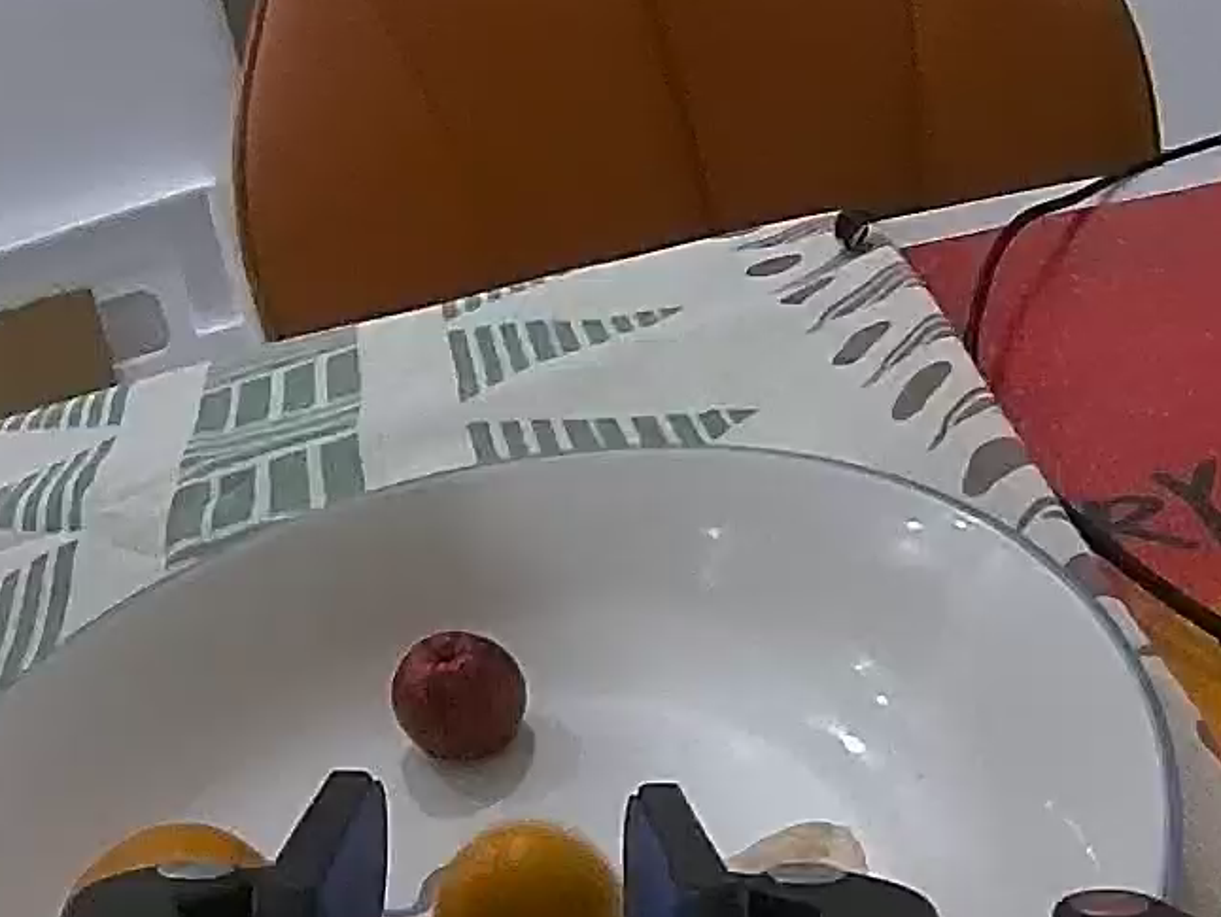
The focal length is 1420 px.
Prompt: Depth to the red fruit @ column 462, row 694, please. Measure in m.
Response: 0.256 m

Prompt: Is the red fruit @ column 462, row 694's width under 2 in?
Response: Yes

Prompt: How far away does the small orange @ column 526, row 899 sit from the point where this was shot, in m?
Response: 0.178 m

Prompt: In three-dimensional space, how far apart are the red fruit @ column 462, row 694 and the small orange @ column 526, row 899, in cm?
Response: 8.0 cm

